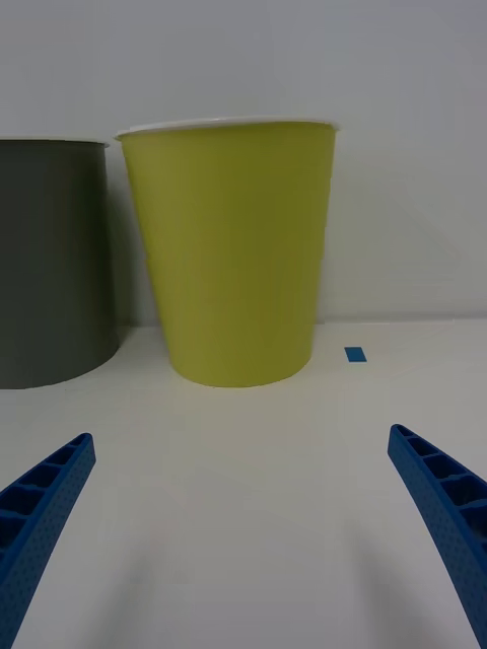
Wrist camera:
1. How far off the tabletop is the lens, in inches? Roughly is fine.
8 in
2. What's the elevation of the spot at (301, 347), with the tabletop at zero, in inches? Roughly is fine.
1 in
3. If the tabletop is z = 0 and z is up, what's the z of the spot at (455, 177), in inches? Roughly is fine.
7 in
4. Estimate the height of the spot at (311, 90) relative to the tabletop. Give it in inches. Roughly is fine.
11 in
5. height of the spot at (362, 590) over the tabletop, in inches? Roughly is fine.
0 in
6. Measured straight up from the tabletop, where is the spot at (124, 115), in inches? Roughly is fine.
10 in
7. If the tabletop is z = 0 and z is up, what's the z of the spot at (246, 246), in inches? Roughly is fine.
5 in
